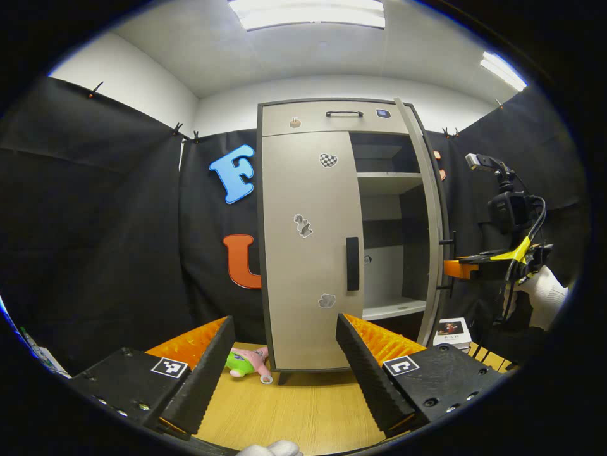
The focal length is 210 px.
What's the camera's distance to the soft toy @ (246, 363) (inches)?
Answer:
Around 22.9 inches.
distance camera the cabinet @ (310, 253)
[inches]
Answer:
The depth is 19.2 inches.
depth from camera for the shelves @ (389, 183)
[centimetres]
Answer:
Around 58.5 centimetres.
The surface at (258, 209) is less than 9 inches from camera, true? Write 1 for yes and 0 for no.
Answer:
0
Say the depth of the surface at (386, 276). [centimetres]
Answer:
Looks like 76.3 centimetres.
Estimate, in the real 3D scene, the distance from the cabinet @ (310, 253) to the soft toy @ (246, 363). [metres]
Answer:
Around 0.566 metres, point to point.
